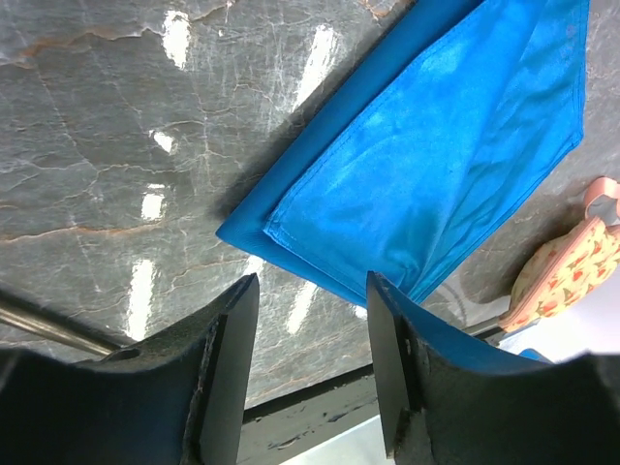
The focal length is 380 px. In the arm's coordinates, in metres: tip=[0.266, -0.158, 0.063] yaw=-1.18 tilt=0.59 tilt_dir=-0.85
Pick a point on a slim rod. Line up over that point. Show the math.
Slim rod: pixel (48, 325)
Going straight down, the gripper lands at: (258, 219)
Error right in the image ≈ -0.097 m
Error up in the image ≈ -0.021 m
Image right, in the arm's axes = (cos(yaw), sin(yaw)) = (cos(-1.18), sin(-1.18)) = (0.381, -0.925)
Image up, in the arm's axes = (-sin(yaw), cos(yaw)) = (0.925, 0.381)
Move = error right × image right + error up × image up = -0.097 × (0.381, -0.925) + (-0.021) × (0.925, 0.381) = (-0.056, 0.082) m
Goal = tip + move = (0.266, -0.158) + (-0.056, 0.082) = (0.210, -0.076) m
Length of the move = √((-0.056)² + 0.082²) = 0.099 m
Lined up before moving (within 0.02 m)? 0.099 ≥ 0.02, so no
